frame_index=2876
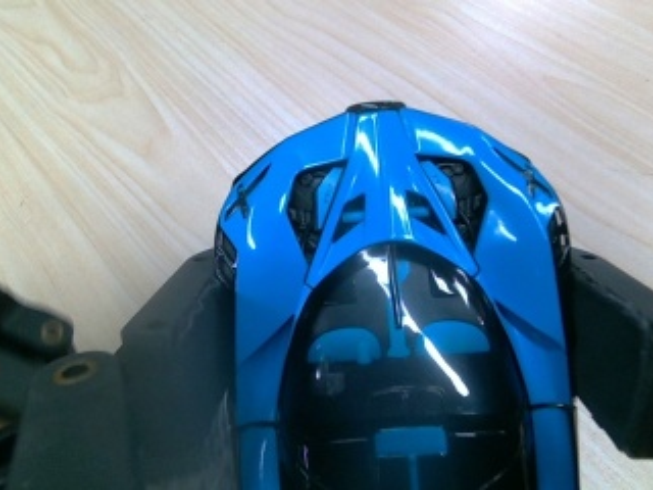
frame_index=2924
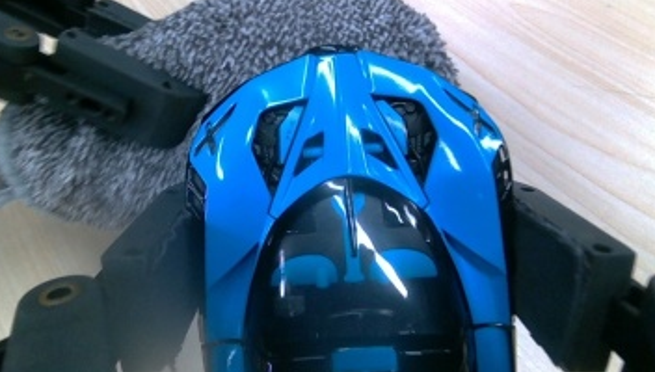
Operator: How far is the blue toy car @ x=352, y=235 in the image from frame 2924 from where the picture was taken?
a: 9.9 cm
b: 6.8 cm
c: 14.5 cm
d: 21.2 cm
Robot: b
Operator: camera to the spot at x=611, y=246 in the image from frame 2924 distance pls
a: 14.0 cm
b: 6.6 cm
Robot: b
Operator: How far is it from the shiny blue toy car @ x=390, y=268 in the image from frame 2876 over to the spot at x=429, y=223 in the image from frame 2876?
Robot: 1.0 cm.
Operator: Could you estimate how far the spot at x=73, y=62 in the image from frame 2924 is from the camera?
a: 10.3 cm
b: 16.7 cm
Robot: a
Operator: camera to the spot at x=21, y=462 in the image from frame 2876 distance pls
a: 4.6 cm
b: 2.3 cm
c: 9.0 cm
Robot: a
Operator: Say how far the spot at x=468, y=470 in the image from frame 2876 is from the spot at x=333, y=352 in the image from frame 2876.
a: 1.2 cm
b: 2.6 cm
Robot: b
